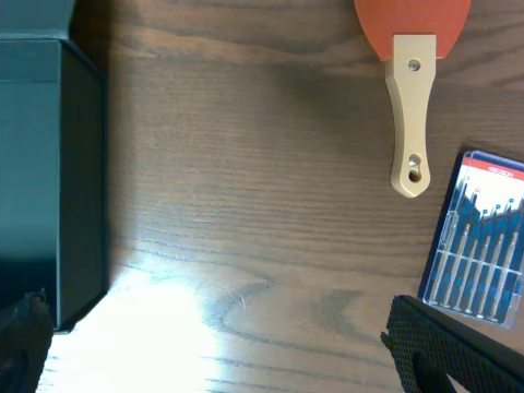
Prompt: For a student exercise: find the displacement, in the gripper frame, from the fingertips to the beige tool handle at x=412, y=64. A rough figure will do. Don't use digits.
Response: fifteen centimetres to the right, five centimetres up, twenty-three centimetres forward

